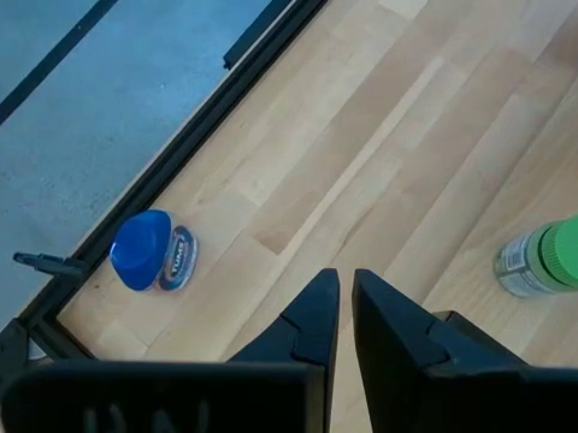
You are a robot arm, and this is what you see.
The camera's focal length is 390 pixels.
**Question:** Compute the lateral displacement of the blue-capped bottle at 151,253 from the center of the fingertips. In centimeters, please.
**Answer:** Left 14.1 cm

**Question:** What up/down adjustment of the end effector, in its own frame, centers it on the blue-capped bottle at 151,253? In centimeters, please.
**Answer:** Down 7.8 cm

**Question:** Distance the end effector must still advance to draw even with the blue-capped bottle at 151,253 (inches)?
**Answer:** ~7.5 in

